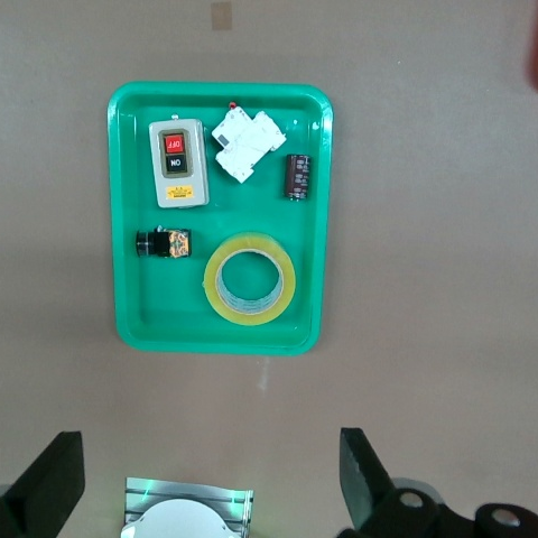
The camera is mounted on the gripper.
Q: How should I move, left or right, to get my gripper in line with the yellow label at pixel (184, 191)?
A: Confirmed: left.
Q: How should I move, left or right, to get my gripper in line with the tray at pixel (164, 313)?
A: Confirmed: left.
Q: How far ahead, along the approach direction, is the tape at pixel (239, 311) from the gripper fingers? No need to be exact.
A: Around 15 in forward.
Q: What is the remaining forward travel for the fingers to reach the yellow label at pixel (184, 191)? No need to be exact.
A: 14 in or so.
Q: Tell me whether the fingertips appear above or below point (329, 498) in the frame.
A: In the frame, the fingertips are above point (329, 498).
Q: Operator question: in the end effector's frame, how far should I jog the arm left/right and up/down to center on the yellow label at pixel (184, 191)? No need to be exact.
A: The gripper should go 2 in left and 5 in up.
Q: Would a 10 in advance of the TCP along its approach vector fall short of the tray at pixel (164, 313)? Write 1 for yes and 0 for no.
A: 1
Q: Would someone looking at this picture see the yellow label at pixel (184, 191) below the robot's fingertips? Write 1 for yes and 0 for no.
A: 0.
